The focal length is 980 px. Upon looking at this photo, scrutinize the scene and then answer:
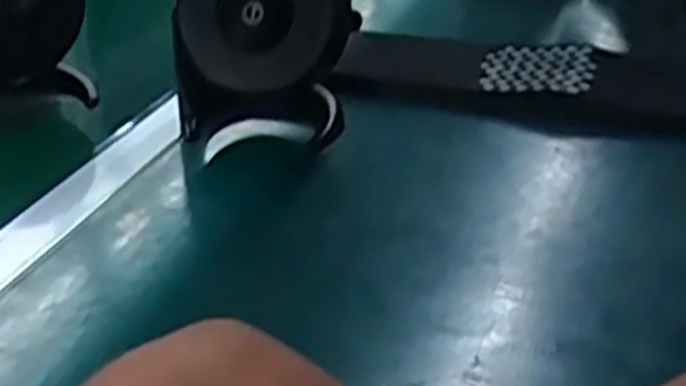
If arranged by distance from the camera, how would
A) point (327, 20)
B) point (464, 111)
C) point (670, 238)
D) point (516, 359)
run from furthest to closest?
point (464, 111) → point (327, 20) → point (670, 238) → point (516, 359)

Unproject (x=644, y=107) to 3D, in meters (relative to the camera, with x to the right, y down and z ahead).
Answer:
(0.206, -0.059, 0.696)

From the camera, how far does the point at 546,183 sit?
0.61m

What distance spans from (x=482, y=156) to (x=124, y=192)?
23.4 centimetres

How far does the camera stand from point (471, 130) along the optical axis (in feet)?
2.27

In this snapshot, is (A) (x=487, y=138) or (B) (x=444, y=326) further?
(A) (x=487, y=138)

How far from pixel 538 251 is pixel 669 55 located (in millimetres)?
311

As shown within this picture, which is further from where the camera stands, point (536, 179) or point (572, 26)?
point (572, 26)

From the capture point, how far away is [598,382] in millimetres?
448

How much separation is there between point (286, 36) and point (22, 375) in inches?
11.80

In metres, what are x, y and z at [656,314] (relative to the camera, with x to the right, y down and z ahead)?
(0.153, 0.060, 0.496)

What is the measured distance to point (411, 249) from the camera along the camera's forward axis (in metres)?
0.55

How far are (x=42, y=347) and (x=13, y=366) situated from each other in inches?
0.72

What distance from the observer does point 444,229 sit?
57.1cm

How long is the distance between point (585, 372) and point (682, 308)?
0.09 m

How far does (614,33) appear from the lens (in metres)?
0.89

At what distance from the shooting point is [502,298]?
0.50m

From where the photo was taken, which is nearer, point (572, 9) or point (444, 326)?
point (444, 326)

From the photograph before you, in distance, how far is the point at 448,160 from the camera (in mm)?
646

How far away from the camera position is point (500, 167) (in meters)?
0.64

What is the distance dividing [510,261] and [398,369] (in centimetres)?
11.0

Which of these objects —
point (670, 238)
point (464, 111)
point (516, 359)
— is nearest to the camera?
point (516, 359)

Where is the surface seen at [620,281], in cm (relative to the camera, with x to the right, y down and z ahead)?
(14.1, 4.5, 51.7)
